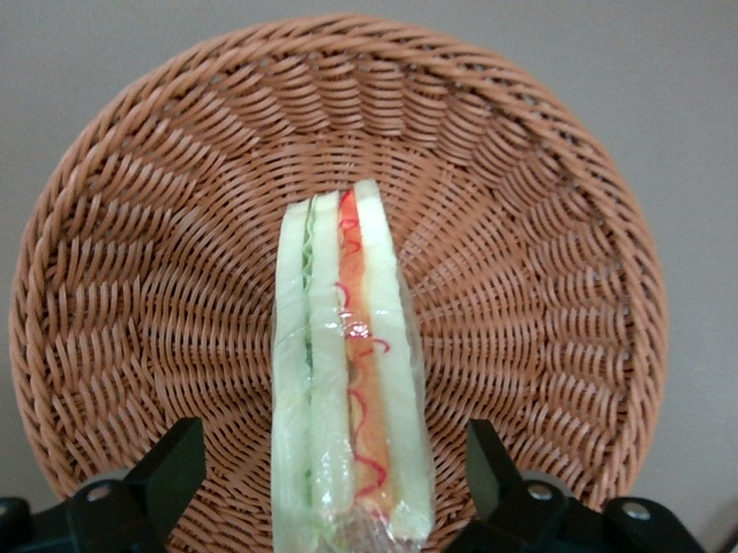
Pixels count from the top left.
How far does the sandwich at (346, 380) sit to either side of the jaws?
right by 0.004 m
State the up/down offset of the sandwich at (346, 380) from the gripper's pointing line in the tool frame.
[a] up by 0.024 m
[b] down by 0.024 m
a
